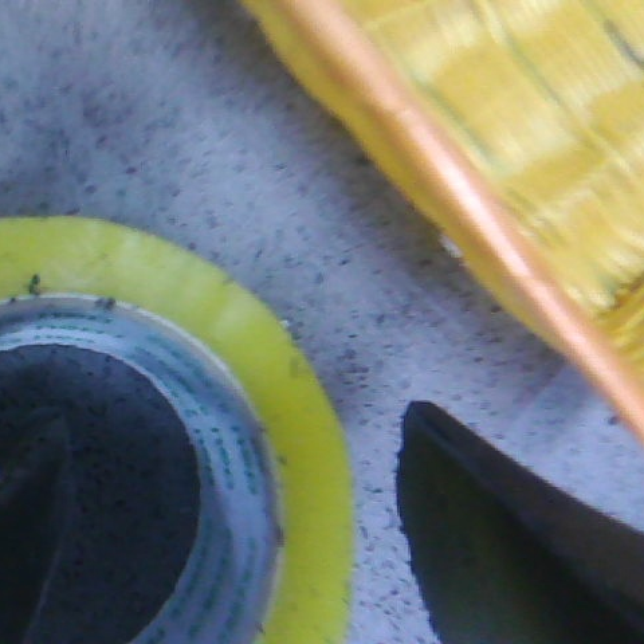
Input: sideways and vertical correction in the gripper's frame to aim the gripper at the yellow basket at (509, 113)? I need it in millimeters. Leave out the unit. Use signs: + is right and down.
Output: (+89, -52)
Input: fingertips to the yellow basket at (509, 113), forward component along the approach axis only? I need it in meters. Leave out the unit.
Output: 0.12
